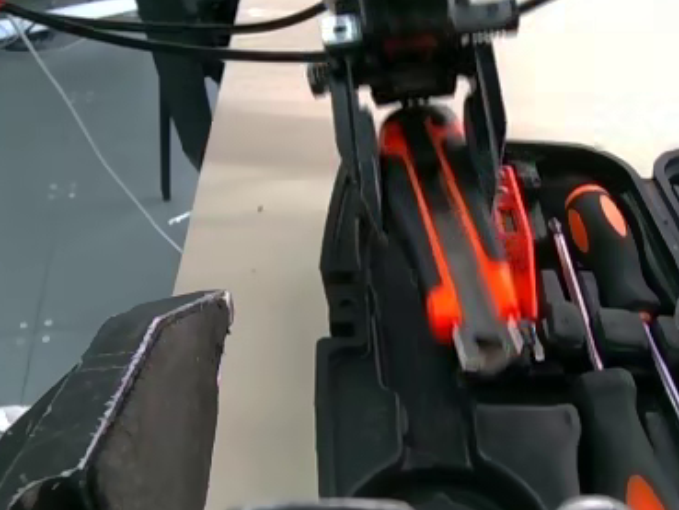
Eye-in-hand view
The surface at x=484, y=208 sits 25 centimeters from the camera.
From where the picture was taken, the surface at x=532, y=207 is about 32 centimeters away.
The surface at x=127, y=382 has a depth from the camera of 7 centimeters.
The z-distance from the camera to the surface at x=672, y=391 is 23 centimeters.
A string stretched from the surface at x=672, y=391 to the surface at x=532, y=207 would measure 12 centimeters.
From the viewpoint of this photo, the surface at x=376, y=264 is 28 centimeters away.
